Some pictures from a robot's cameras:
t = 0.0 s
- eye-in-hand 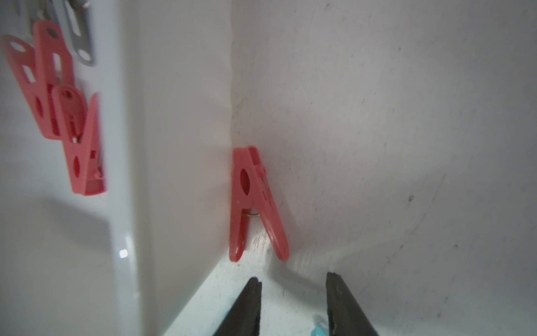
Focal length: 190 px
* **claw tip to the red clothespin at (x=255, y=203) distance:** 3.9 centimeters
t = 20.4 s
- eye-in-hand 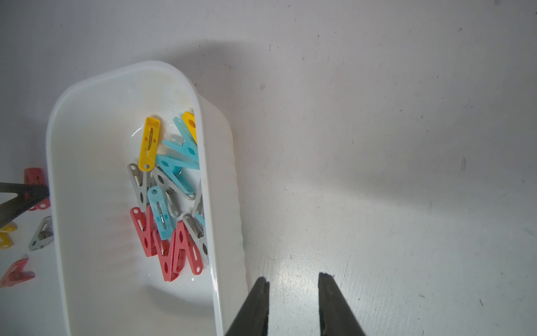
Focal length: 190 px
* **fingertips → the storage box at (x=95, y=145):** 22.7 centimeters
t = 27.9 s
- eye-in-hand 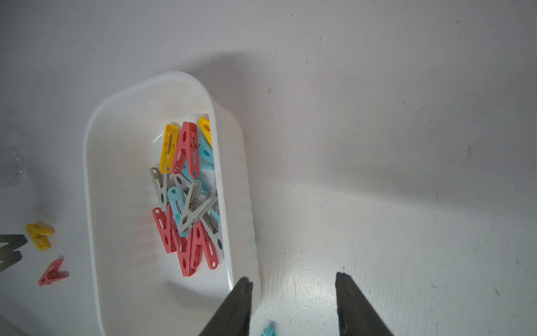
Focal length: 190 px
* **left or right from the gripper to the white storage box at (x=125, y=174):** left
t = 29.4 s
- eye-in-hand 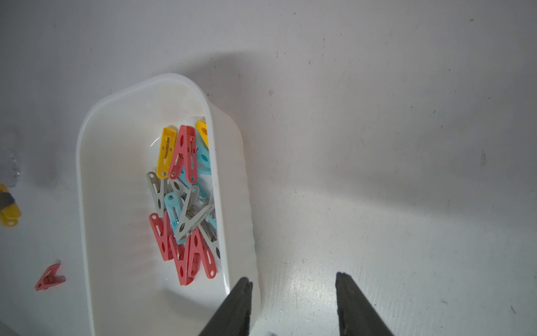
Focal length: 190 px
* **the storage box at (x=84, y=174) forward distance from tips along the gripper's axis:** 10.2 centimeters
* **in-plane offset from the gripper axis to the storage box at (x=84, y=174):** left: 19.3 centimeters, up: 0.2 centimeters
